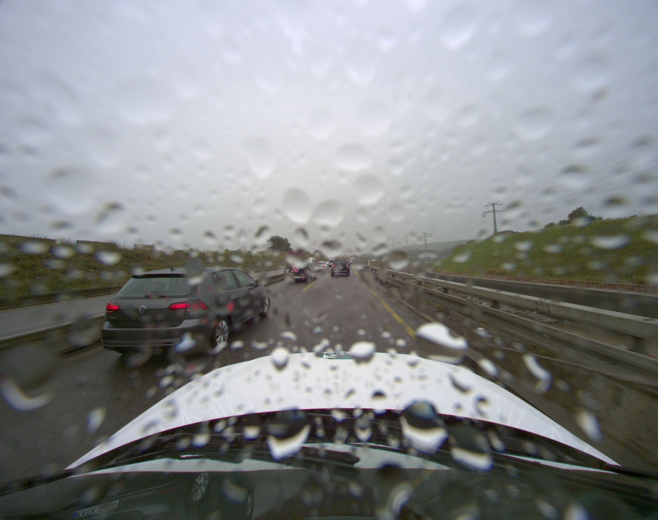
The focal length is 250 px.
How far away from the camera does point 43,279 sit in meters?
15.2

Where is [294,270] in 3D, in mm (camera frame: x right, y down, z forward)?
(-2636, 794, 16619)

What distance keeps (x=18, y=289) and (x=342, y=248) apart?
64.9ft

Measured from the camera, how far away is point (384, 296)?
10136mm

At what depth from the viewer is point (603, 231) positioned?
1921mm

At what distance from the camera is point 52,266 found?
1656 cm

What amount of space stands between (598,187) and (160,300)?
188 inches

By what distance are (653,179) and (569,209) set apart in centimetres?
46

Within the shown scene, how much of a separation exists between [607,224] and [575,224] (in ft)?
0.64

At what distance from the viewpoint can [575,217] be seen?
2.02 meters

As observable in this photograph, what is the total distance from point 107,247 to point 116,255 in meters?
3.20

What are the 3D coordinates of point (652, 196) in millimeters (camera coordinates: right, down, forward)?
(2296, -440, 1776)

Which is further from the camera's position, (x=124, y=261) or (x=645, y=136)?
(x=124, y=261)

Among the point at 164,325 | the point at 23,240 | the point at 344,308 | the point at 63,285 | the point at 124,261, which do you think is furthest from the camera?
the point at 124,261

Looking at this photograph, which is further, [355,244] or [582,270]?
[355,244]

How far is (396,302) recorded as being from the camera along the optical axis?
8.62 metres

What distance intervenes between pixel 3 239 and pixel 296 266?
18384 mm

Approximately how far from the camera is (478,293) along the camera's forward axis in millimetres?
4639

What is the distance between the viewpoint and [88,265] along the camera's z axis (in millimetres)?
18930

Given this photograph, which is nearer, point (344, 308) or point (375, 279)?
point (344, 308)

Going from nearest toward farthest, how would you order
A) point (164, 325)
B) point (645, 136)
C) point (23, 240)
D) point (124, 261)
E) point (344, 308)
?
1. point (645, 136)
2. point (164, 325)
3. point (344, 308)
4. point (23, 240)
5. point (124, 261)

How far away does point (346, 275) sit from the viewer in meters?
22.5

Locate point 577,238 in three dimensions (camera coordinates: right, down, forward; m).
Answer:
(1.93, -0.16, 1.95)
